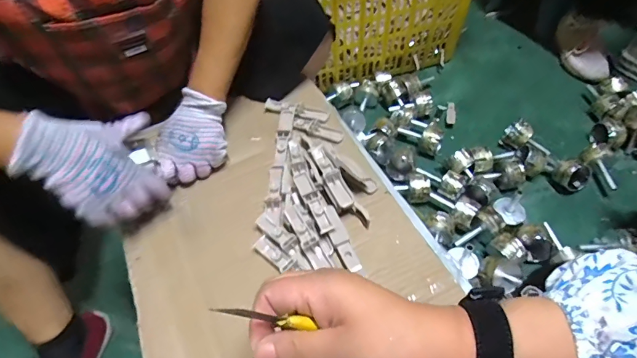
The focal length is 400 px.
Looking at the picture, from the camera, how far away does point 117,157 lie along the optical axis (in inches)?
16.94

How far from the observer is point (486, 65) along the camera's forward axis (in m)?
1.121

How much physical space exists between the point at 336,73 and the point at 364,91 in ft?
0.286

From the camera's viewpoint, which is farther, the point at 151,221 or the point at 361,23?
the point at 361,23

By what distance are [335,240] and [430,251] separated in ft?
0.380

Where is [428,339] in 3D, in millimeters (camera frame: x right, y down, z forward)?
(60, 88, 215)

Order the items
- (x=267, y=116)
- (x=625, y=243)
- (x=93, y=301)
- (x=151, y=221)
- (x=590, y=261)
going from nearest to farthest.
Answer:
(x=590, y=261) → (x=151, y=221) → (x=267, y=116) → (x=625, y=243) → (x=93, y=301)

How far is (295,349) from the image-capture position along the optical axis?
0.744 ft

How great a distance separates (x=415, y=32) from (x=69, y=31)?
800mm

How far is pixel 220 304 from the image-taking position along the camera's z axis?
1.459ft

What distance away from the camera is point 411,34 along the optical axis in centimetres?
102.5

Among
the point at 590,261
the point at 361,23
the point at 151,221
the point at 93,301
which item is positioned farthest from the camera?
the point at 361,23

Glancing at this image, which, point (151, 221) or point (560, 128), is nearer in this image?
point (151, 221)

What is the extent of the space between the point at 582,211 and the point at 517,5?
78.0cm

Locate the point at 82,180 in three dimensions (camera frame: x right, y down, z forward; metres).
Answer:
(-0.244, 0.002, 0.419)

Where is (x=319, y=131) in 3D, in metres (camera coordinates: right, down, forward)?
(0.002, -0.069, 0.583)

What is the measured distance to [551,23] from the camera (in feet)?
3.848

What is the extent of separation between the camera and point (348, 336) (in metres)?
0.218

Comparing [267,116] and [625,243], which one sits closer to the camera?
[267,116]

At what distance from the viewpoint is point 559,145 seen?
93.7 cm

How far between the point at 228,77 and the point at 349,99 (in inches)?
20.31

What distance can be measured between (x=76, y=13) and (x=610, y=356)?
23.16 inches

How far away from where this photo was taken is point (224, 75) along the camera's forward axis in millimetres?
554
